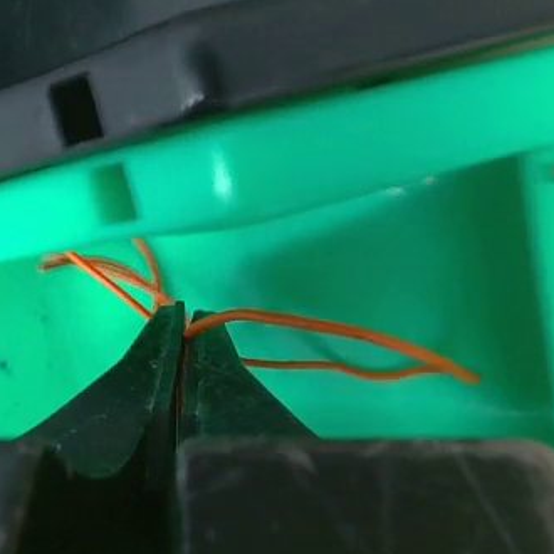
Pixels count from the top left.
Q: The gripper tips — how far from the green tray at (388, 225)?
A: approximately 48 mm
